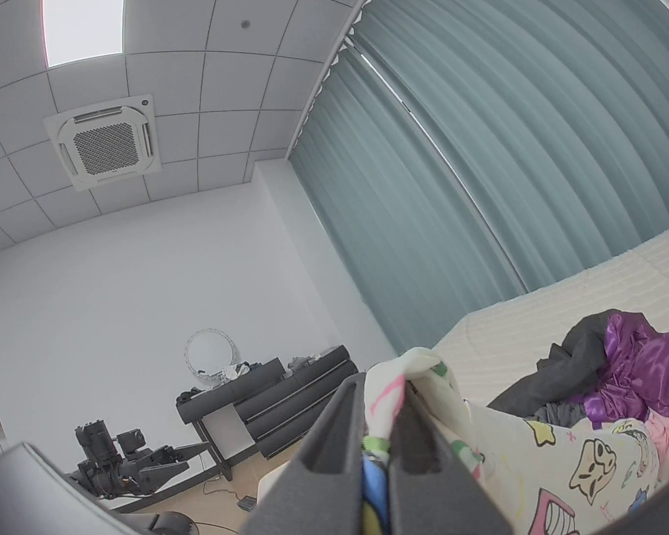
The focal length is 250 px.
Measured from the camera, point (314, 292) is 2.69 metres away.
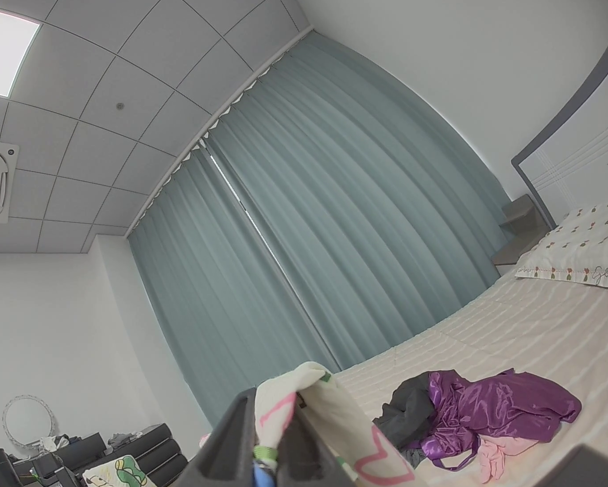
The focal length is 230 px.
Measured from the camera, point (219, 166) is 2.08 metres away.
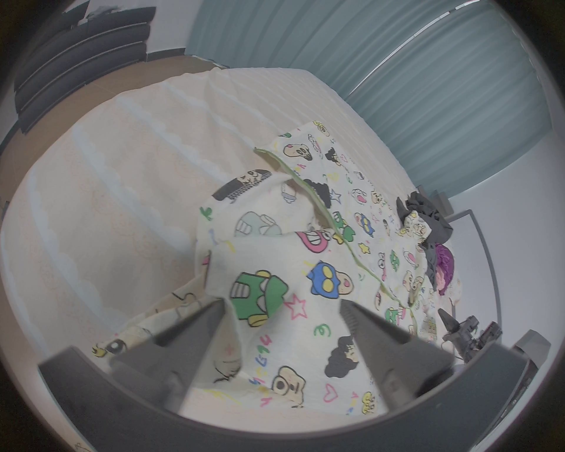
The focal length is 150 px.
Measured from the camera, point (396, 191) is 0.51 metres away.
